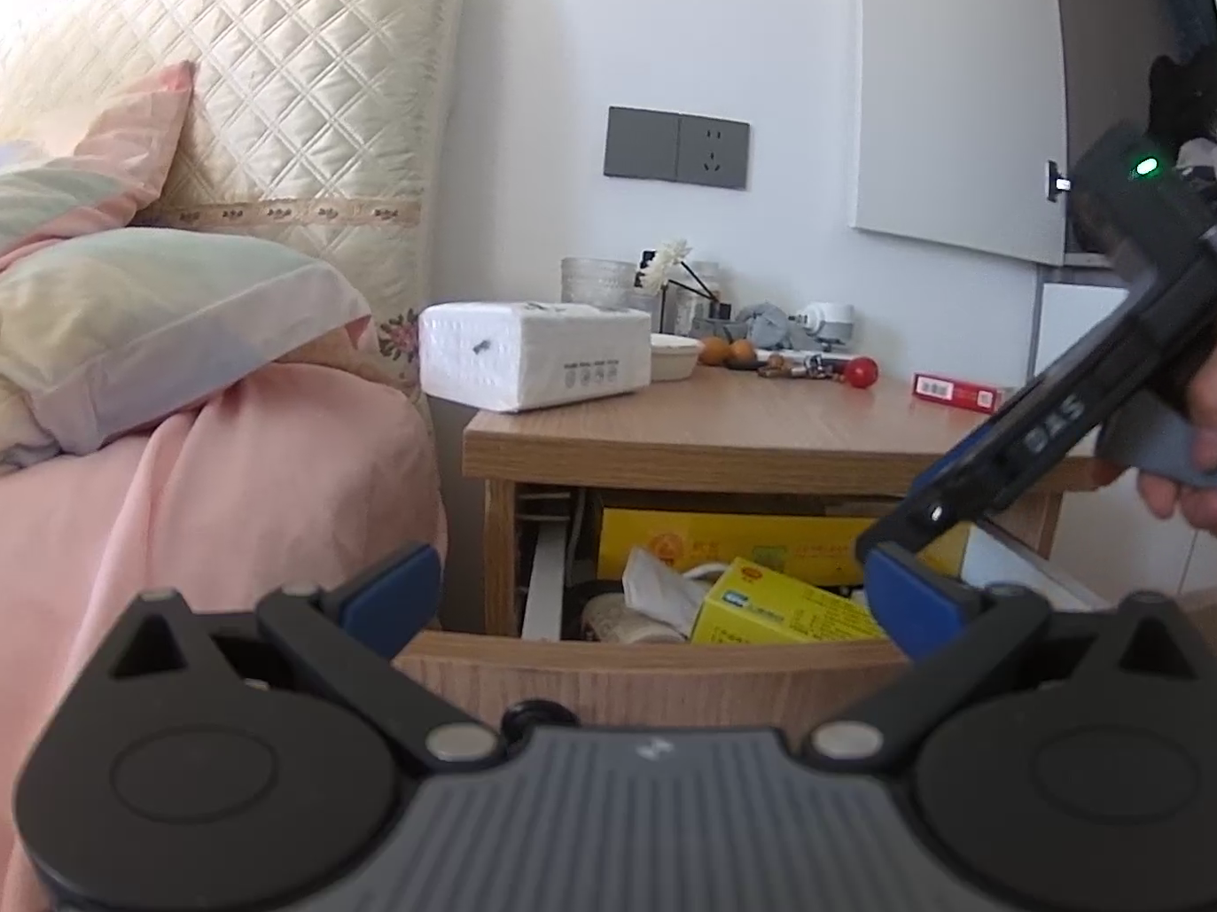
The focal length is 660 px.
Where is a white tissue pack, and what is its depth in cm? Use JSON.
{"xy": [537, 352], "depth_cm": 35.7}
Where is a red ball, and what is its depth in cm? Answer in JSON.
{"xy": [863, 370], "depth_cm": 57.7}
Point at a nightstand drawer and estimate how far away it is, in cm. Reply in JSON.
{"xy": [648, 671], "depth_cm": 17.6}
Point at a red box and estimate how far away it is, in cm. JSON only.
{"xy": [957, 390], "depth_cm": 51.5}
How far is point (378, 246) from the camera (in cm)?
58.3
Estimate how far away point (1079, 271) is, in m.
0.780
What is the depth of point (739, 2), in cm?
71.4
